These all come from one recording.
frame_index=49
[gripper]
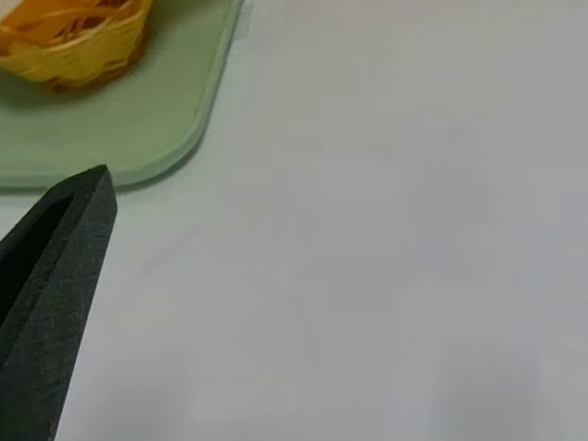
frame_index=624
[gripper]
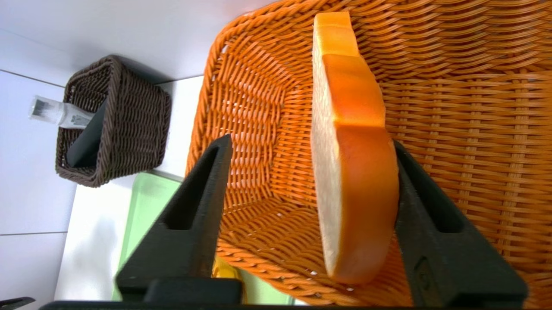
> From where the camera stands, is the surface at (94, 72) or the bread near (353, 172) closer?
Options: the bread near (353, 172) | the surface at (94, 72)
the bread near (353, 172)
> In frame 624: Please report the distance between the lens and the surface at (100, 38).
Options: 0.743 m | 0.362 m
0.362 m
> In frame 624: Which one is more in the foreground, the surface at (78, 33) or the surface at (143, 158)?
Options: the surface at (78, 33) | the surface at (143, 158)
the surface at (78, 33)
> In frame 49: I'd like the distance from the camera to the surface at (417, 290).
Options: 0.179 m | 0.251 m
0.251 m
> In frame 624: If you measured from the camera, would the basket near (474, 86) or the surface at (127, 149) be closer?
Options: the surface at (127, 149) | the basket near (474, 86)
the basket near (474, 86)
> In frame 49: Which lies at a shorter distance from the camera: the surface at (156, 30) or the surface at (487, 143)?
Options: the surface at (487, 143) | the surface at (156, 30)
the surface at (487, 143)
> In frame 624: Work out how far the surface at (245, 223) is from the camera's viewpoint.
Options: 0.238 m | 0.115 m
0.238 m
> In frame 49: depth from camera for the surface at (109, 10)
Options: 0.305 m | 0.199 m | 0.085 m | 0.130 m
0.305 m
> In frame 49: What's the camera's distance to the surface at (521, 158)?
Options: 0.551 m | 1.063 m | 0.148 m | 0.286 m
0.286 m
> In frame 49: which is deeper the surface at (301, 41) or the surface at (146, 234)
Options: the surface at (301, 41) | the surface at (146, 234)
the surface at (301, 41)
